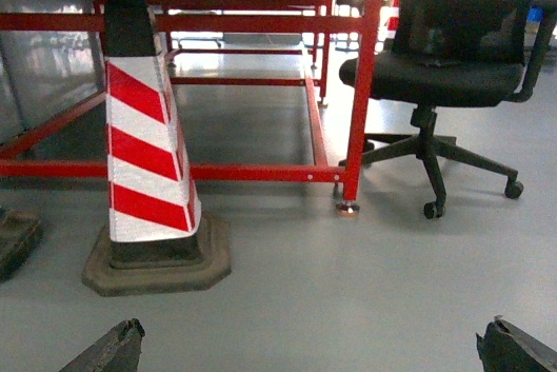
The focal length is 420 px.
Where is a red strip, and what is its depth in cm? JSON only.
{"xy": [126, 87], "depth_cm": 89.3}
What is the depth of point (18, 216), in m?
1.204
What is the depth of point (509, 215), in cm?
136.4
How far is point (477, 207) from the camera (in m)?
1.416
